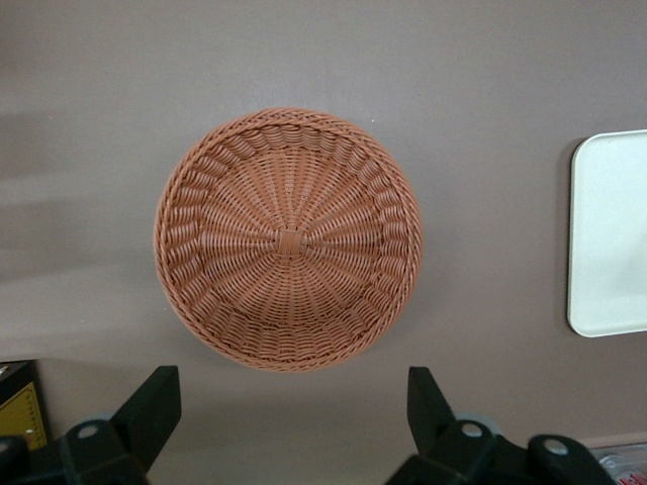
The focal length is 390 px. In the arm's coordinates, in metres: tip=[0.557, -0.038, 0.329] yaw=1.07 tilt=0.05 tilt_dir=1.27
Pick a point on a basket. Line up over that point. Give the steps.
Basket: at (288, 239)
Where the gripper would land: (301, 252)
Offset right in the picture ≈ -0.015 m
Offset up in the picture ≈ 0.015 m
Picture right, in the arm's axes = (cos(yaw), sin(yaw)) = (cos(1.07), sin(1.07)) = (0.480, 0.877)
Picture up, in the arm's axes = (-sin(yaw), cos(yaw)) = (-0.877, 0.480)
Move = offset right × picture right + offset up × picture up = -0.015 × (0.480, 0.877) + 0.015 × (-0.877, 0.480) = (-0.020, -0.006) m
New position = tip + move = (0.557, -0.038) + (-0.020, -0.006) = (0.537, -0.044) m
Distance to move = √((-0.020)² + (-0.006)²) = 0.021 m
Lined up to begin with (within 0.02 m)? 0.021 ≥ 0.02, so no
